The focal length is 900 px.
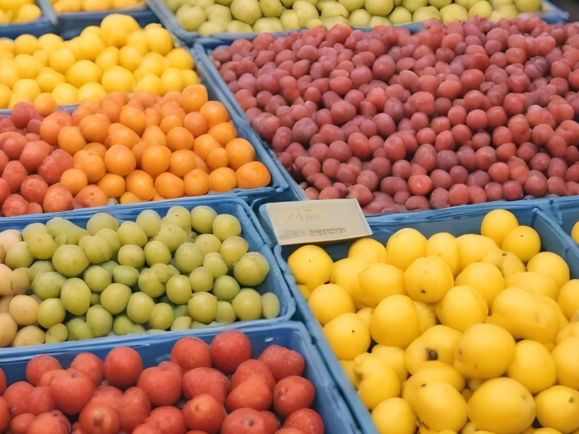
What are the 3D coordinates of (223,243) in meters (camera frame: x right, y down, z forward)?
(-0.17, 0.07, 2.26)

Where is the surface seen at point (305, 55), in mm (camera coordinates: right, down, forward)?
(52, -538, 3000)

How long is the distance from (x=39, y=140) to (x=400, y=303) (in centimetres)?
117

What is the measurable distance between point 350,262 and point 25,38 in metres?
1.65

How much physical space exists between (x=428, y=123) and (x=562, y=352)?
1.00 m

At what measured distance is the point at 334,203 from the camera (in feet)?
7.92

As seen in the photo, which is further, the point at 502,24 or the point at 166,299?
the point at 502,24

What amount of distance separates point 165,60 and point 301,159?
2.64 ft

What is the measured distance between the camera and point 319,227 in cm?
235

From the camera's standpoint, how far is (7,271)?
2.08 meters

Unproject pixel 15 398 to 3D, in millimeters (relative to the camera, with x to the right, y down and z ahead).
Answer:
(-553, 367, 1784)

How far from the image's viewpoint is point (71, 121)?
2647mm

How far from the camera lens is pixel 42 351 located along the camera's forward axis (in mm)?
1932

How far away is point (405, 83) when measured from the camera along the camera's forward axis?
112 inches

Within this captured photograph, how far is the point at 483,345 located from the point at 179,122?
120cm

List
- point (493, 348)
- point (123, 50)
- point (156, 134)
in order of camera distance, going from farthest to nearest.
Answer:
1. point (123, 50)
2. point (156, 134)
3. point (493, 348)

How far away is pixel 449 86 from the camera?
2.75 m

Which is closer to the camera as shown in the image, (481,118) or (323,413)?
(323,413)

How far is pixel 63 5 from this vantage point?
3569mm

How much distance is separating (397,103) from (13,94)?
49.3 inches

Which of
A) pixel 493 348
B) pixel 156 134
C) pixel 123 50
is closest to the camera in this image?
pixel 493 348

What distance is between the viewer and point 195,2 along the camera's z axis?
354cm
